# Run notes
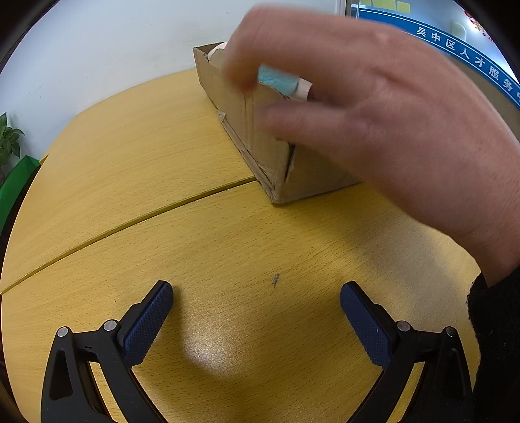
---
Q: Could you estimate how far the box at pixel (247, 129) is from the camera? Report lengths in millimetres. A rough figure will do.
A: 152 millimetres
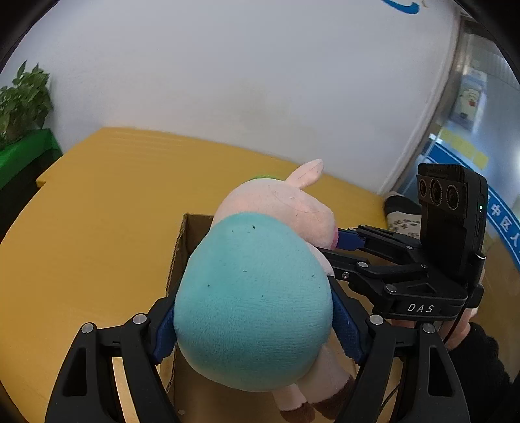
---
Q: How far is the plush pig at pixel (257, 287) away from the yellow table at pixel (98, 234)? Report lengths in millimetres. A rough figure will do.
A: 323 millimetres
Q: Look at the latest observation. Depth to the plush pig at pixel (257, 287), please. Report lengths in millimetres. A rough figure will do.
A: 77 millimetres
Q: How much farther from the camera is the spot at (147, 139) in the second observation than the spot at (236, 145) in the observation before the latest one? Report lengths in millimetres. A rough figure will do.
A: 355 millimetres
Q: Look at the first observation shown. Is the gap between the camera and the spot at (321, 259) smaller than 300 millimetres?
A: Yes
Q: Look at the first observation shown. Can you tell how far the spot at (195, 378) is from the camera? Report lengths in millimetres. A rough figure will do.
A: 85 millimetres
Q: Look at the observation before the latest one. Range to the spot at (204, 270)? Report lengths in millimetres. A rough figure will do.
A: 126 millimetres
